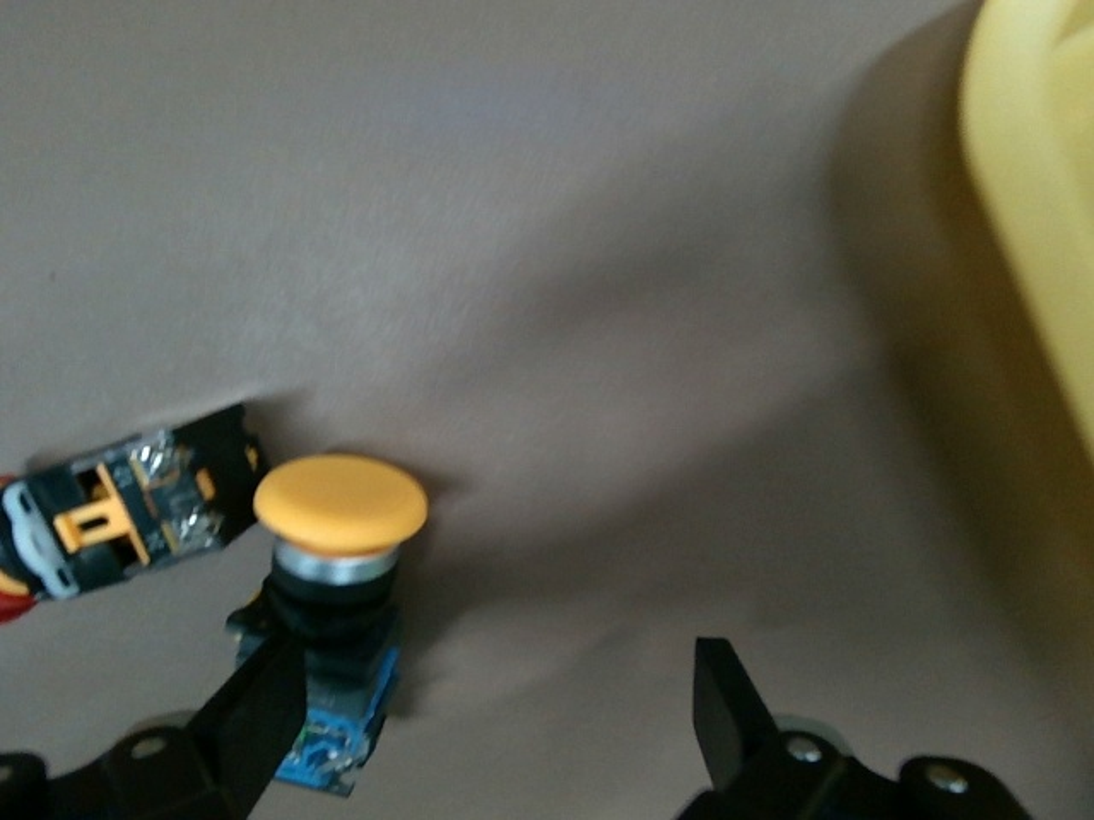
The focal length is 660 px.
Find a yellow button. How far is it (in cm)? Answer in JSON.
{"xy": [332, 504], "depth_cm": 14.6}
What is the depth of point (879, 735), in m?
0.18
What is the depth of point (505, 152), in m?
0.16
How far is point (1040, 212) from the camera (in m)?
0.13
